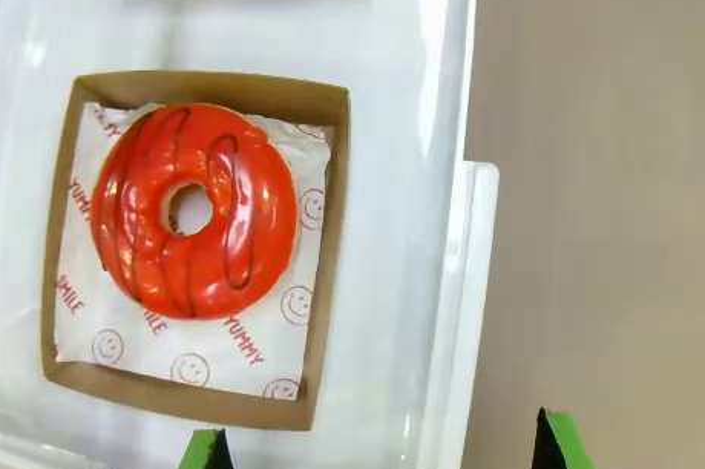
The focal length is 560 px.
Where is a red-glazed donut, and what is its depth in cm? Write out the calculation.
Location: (206, 275)
Edges: (193, 104), (193, 318)
Apparent size = 318 - 104 = 214 px
Physical size ~ 8.9 cm
Depth = focal length * physical size / apparent size = 560 * 8.9 / 214 = 23.3 cm
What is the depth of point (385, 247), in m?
0.246
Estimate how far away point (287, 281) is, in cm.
24.7
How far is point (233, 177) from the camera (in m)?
0.216
